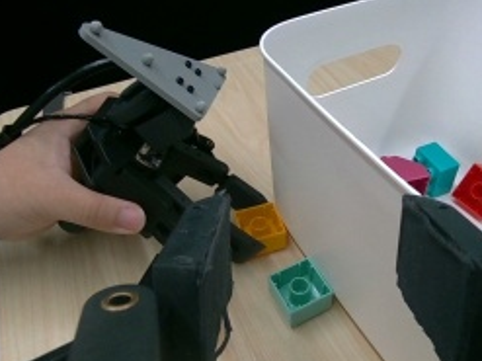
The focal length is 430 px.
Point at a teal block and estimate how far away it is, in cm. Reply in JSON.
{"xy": [301, 287], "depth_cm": 28.2}
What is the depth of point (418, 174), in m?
0.320
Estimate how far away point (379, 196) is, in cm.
17.6
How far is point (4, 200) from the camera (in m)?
0.243
